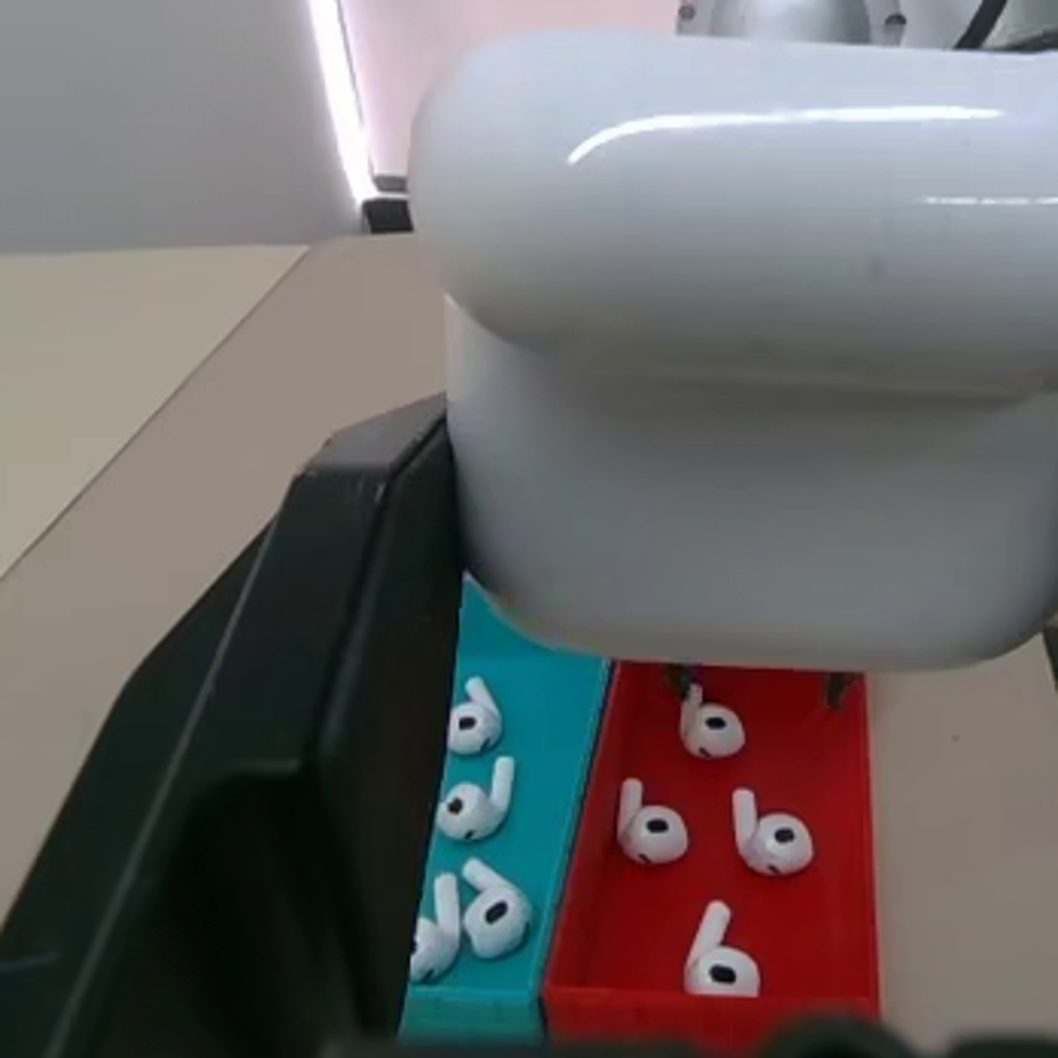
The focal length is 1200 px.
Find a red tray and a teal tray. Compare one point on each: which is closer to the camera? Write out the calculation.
Red tray: pixel (630, 913), depth ≈ 29.5 cm
Teal tray: pixel (548, 691), depth ≈ 36.9 cm
Depths: 29.5 < 36.9
Closer to the camera: red tray
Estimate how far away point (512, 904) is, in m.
0.29
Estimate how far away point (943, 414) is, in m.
0.08
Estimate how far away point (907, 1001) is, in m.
0.26
